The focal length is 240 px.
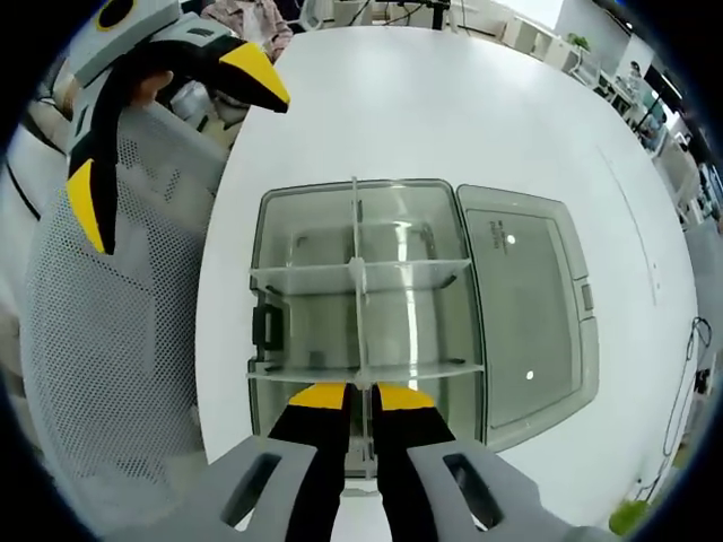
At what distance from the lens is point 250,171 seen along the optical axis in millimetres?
200

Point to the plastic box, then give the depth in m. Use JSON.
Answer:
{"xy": [259, 243], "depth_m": 0.124}

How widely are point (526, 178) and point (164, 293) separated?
1.198 feet

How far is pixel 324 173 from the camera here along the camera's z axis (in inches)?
7.57

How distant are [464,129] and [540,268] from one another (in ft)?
0.562

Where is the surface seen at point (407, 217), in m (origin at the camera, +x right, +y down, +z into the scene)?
(0.032, -0.042, 0.166)

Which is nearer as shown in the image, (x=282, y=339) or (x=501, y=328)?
(x=501, y=328)

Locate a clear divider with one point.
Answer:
[358,226]

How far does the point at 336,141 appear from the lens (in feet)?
0.669

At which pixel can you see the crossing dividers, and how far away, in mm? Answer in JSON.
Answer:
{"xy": [305, 274], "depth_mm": 120}

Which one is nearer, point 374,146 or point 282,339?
point 282,339

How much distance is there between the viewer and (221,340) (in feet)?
0.506

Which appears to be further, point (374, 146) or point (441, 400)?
point (374, 146)

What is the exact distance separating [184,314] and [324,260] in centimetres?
14.9

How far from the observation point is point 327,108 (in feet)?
0.733

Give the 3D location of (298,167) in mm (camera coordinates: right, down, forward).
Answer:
(-58, -99, 196)

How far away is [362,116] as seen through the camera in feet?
0.705

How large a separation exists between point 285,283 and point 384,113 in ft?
0.695

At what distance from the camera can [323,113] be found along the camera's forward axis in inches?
8.68

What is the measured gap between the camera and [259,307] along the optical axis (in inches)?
4.61
